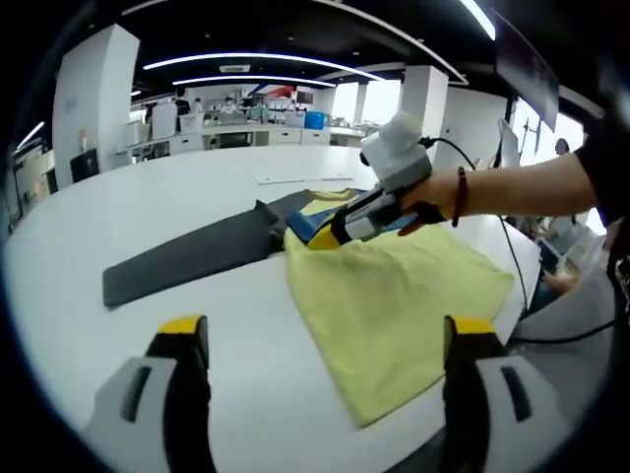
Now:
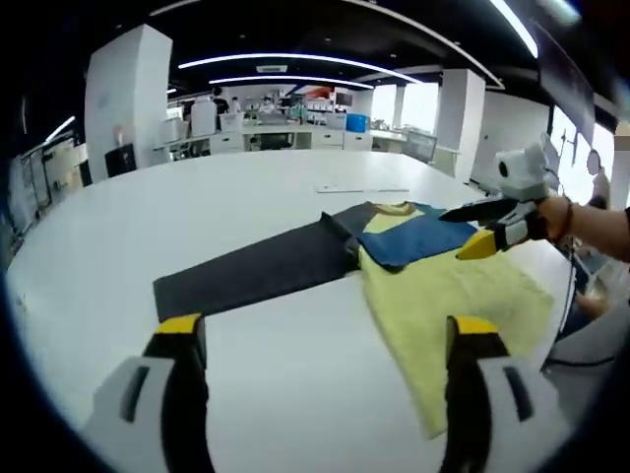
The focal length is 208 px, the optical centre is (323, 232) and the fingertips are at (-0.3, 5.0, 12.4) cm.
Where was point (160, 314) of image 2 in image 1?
[105, 300]
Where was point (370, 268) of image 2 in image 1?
[294, 249]
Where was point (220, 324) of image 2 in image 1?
[152, 304]
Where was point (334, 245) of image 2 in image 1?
[262, 229]
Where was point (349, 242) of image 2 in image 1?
[276, 225]
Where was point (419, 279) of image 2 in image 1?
[349, 258]
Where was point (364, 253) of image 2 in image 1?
[291, 235]
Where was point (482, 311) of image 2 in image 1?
[423, 289]
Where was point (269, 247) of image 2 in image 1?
[203, 234]
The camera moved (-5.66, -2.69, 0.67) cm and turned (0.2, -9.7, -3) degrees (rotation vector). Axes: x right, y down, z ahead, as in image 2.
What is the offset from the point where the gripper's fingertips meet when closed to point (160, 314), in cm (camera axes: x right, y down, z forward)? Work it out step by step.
In image 1: (105, 300)
Lens distortion: large, but it mostly cancels out here
With the camera's turn undone = (105, 300) rotated by (-0.2, 9.7, 3) degrees = (165, 282)
Disparity in y = 282 - 314 = -32 px
Pixels from centre = 282 - 232 = 50 px
Depth = (focal length × move down - pixels from centre × move ahead) / disparity = (208 × (-2.69) - 50 × 0.67) / (-32) = (-559.52 - 33.5) / (-32) = -593.02 / (-32) = 18.5 cm
Right of the camera ≈ -20.4 cm
Down from the camera ≈ 10.2 cm
From the fingertips = (right, down, depth) - fingertips = (-20.4, 10.2, 18.5) - (-0.3, 5.0, 12.4) = (-20.1, 5.2, 6.1) cm
Between the fingers? no
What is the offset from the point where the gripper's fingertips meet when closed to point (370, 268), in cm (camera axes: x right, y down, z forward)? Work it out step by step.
In image 1: (294, 249)
Lens distortion: small
With the camera's turn undone = (294, 249) rotated by (-0.2, 9.7, 3) degrees = (329, 249)
Disparity in x = 329 - 370 = -41 px
Pixels from centre = 329 - 323 = 6 px
Depth = (focal length × move right - pixels from centre × move ahead) / disparity = (208 × (-5.66) - 6 × 0.67) / (-41) = (-1177.28 - 4.02) / (-41) = -1181.3 / (-41) = 28.8 cm
Right of the camera ≈ 6.7 cm
Down from the camera ≈ 5.1 cm
From the fingertips = (right, down, depth) - fingertips = (6.7, 5.1, 28.8) - (-0.3, 5.0, 12.4) = (7.0, 0.1, 16.4) cm
Between the fingers? no
